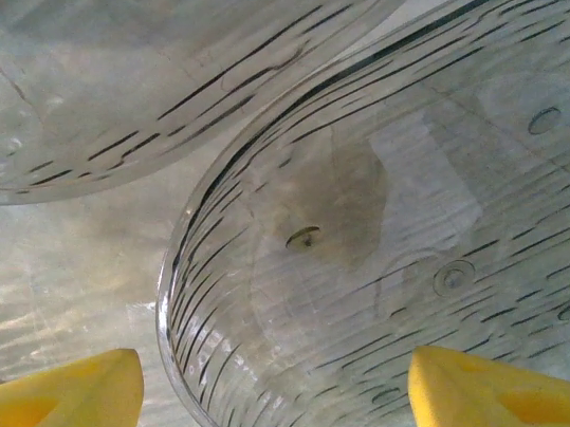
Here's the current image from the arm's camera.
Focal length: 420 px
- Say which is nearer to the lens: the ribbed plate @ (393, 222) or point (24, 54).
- point (24, 54)
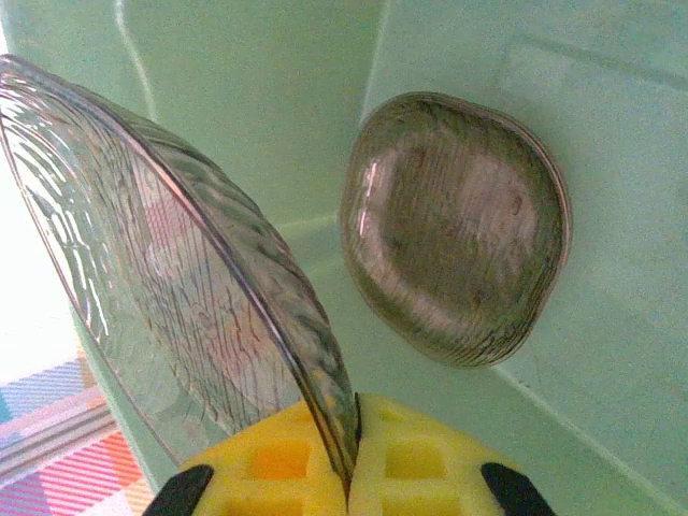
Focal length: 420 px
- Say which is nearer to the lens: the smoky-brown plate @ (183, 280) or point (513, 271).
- the smoky-brown plate @ (183, 280)
